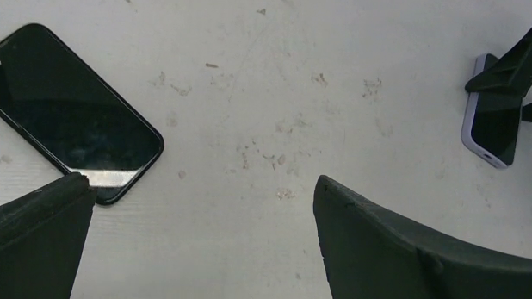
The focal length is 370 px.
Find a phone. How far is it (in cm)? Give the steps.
Pixel: (30, 78)
Edge pixels: (33, 144), (97, 75)
Size in the image = √((97 - 33)² + (144 - 75)²) = 94 px
Real size ≈ 7.4 cm
Distance from the camera = focal length × real size / size in the image = 370 × 7.4 / 94 = 29.1 cm
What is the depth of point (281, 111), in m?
0.37
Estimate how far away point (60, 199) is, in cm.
12.0
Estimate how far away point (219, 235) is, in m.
0.32
